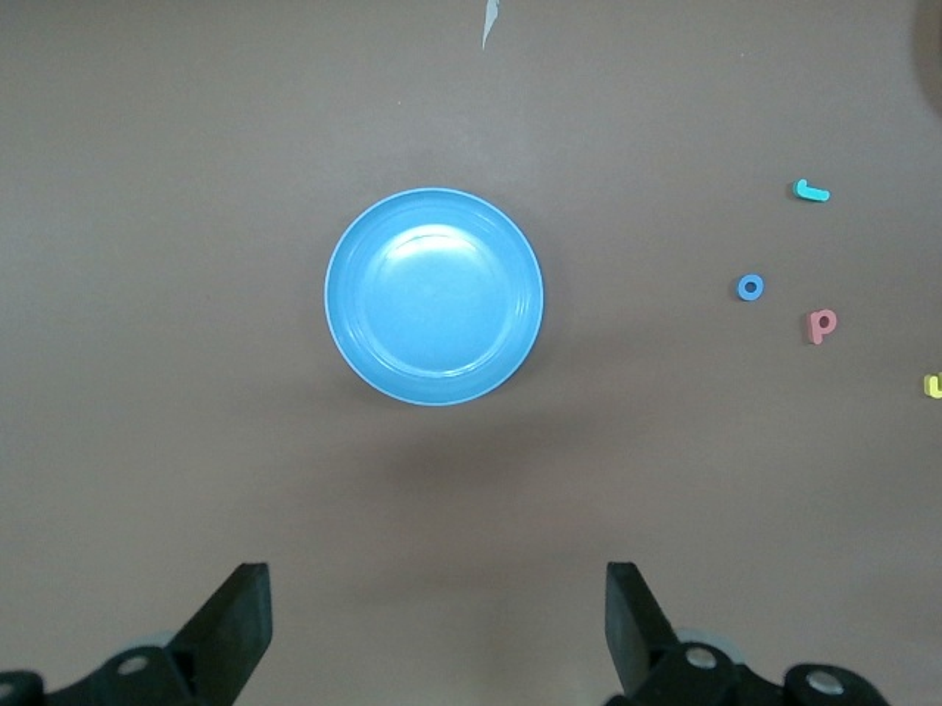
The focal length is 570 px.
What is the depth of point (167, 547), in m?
0.58
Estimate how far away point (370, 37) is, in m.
0.49
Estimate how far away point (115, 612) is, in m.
0.59
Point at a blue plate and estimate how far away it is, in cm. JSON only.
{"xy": [433, 287], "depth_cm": 53.2}
